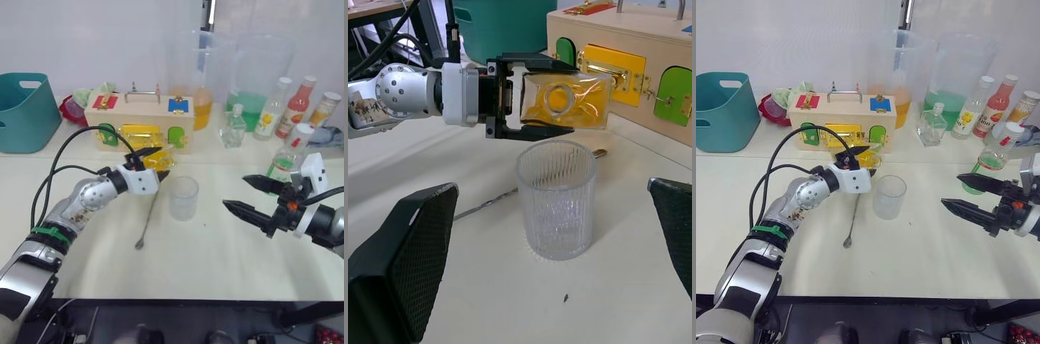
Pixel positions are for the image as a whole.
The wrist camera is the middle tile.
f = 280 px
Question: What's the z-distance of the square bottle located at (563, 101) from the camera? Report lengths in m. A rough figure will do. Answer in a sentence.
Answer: The z-distance from the camera to the square bottle located at (563, 101) is 0.26 meters.

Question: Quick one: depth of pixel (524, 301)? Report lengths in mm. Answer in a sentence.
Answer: Measured from the camera, pixel (524, 301) is 239 millimeters away.

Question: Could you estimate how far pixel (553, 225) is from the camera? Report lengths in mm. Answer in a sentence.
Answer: Along the camera's viewing axis, pixel (553, 225) is 235 millimeters out.

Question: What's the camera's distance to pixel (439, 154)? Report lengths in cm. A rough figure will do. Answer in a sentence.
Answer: In camera coordinates, pixel (439, 154) has a depth of 42 centimeters.

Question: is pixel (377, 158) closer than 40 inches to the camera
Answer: yep

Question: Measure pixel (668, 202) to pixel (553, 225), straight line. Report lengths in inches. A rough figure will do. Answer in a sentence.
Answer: The distance of pixel (668, 202) from pixel (553, 225) is about 6 inches.

